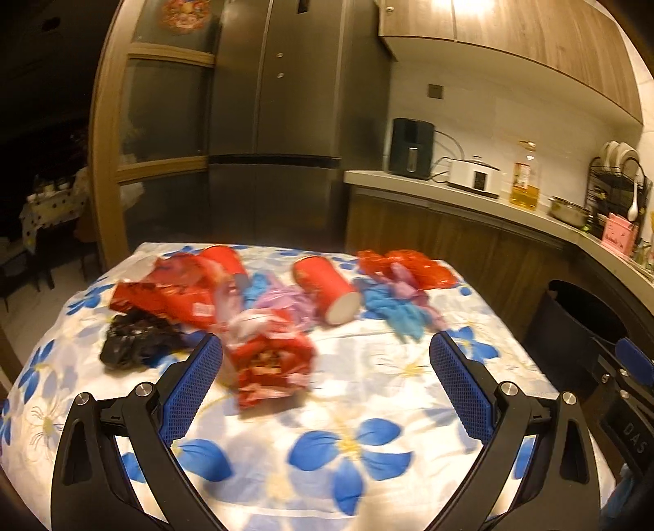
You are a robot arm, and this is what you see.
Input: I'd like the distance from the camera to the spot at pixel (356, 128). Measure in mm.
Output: 935 millimeters
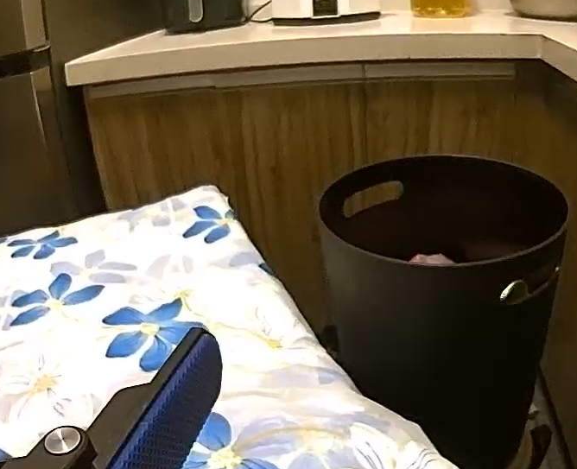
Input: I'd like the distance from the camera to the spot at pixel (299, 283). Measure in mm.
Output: 1193 millimeters
